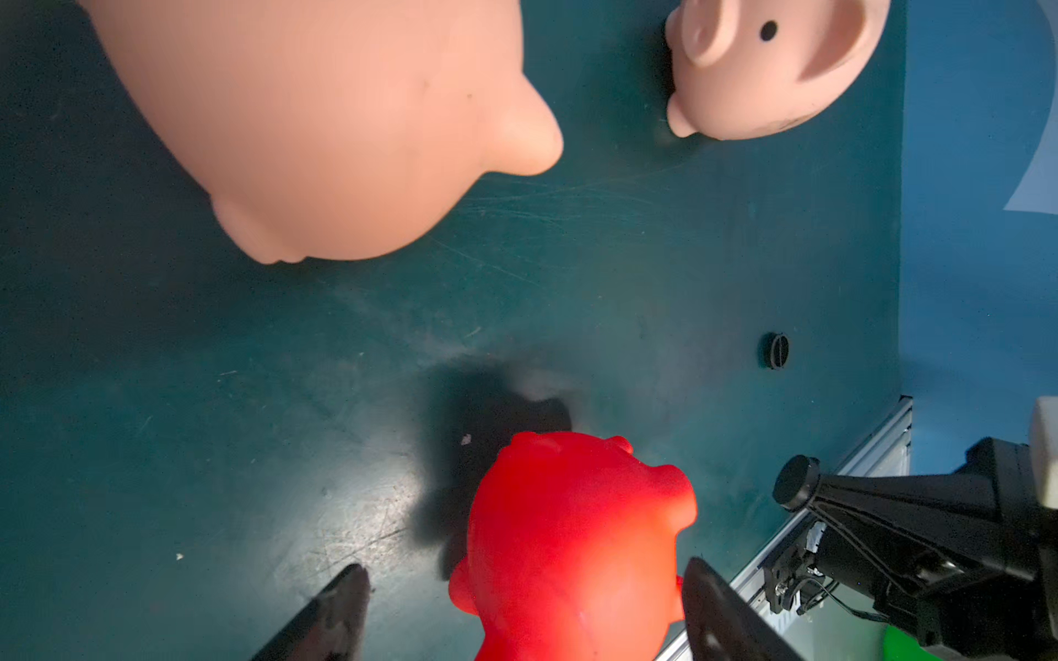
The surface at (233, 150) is 78 mm above the tabletop.
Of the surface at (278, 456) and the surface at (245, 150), the surface at (245, 150) is higher.
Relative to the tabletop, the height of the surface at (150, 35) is 86 mm.
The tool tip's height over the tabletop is 119 mm.
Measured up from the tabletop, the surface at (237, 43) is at 93 mm.
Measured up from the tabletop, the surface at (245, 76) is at 90 mm.
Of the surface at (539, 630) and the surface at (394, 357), the surface at (539, 630) is higher.
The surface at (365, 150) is 89 mm above the tabletop.
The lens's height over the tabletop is 195 mm.
